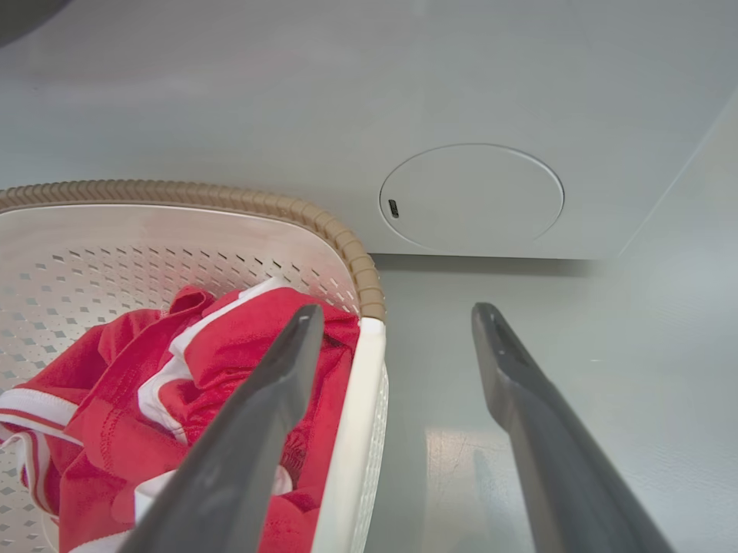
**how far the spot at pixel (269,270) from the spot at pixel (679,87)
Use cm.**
22.9cm.

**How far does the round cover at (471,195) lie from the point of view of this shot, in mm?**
242mm.

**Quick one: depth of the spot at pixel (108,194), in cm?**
23.5cm.

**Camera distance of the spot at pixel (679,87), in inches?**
6.4in.

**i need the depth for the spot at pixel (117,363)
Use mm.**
240mm.

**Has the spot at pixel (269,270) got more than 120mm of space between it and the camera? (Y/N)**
Y.

